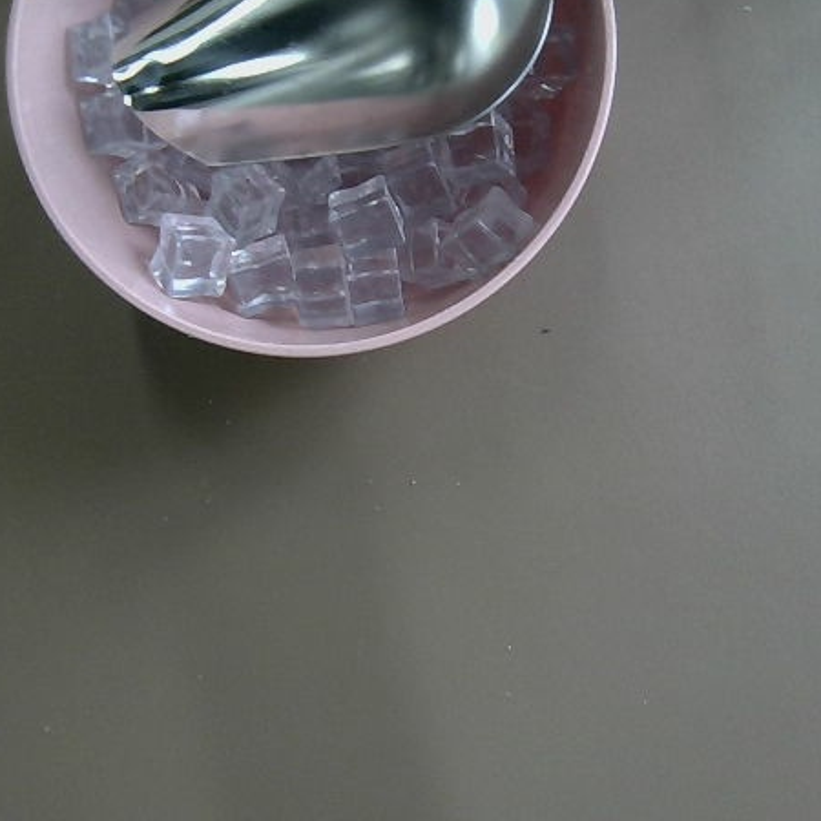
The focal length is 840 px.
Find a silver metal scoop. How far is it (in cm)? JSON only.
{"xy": [327, 28], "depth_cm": 25.8}
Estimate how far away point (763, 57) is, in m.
0.355
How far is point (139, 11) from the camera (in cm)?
30.4
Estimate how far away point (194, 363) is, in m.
0.362
